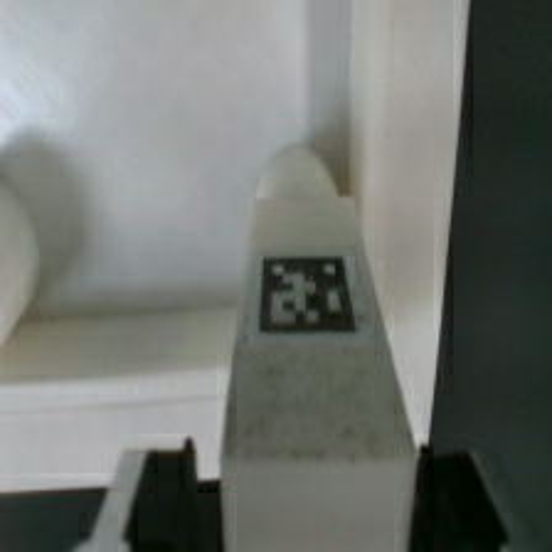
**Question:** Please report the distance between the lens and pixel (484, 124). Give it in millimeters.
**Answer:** 140 mm, roughly.

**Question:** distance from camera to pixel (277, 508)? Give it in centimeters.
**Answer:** Close to 6.0 cm.

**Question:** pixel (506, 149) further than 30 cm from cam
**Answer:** No

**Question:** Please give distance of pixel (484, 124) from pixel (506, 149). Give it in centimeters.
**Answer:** That's roughly 1.1 cm.

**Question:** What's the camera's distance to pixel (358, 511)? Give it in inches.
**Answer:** Close to 2.4 in.

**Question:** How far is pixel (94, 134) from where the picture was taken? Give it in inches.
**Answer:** It's about 5.5 in away.

